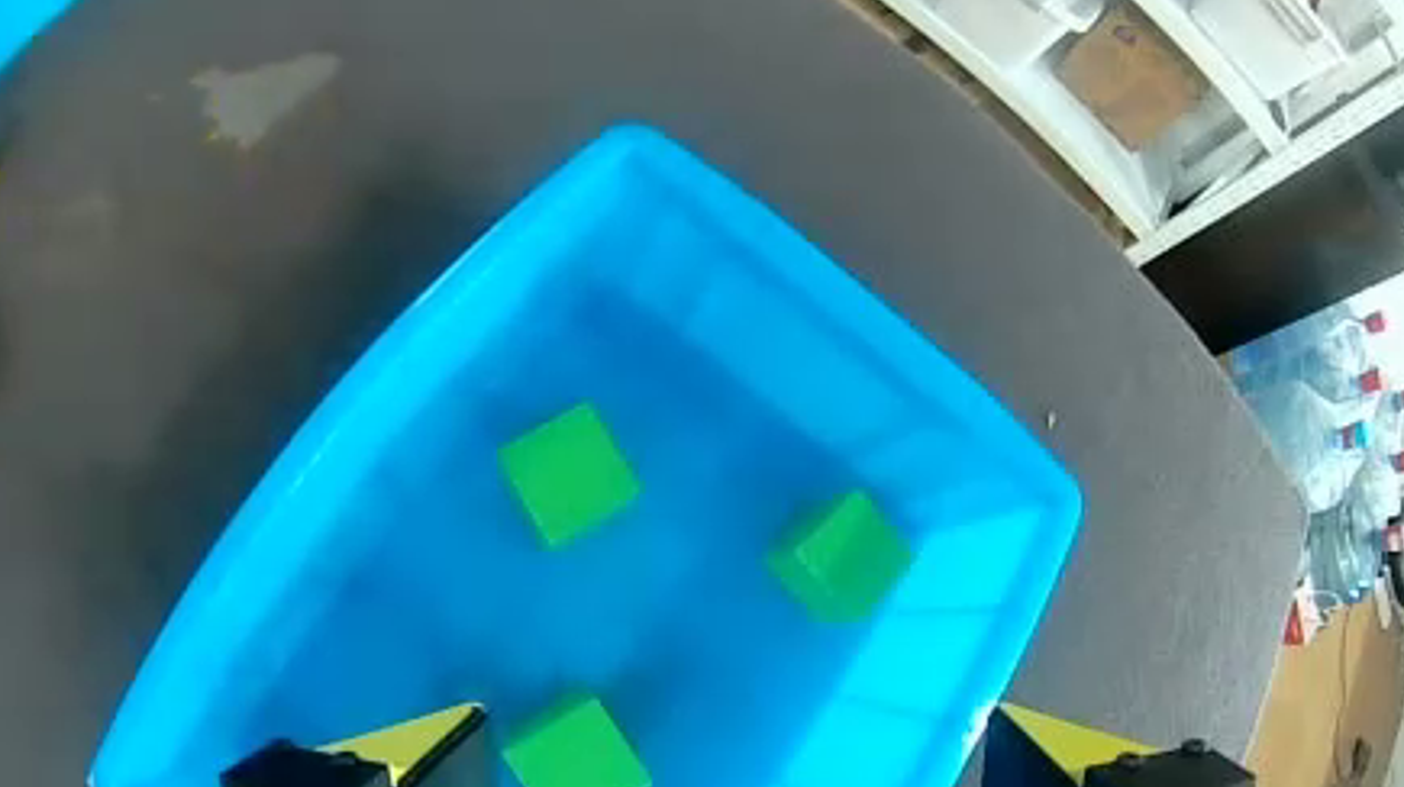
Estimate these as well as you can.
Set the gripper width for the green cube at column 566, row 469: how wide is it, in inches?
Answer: About 1.1 inches
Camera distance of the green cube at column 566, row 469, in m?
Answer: About 0.173 meters
